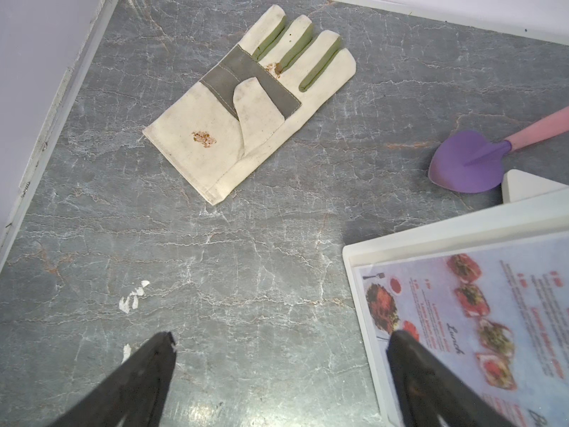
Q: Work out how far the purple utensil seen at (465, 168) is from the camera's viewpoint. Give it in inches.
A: Around 11.0 in
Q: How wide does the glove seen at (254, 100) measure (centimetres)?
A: Around 13.5 cm
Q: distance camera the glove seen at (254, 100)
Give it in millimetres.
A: Around 299 mm
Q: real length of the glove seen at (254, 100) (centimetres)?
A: Around 25.2 cm
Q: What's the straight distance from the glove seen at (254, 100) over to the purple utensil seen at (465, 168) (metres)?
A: Around 0.262 m
